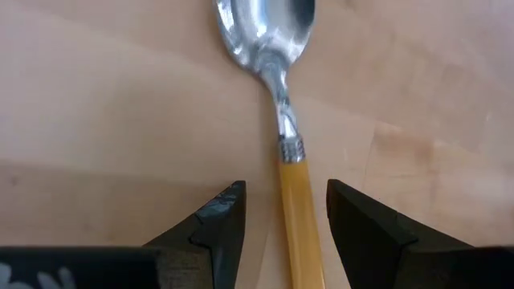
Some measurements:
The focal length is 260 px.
### How much up or down, in gripper terms, separates the jaws' aim from the orange handle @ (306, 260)?
1.1 inches down

### How far must the arm move sideways so the gripper is aligned with the orange handle?
0.4 inches right

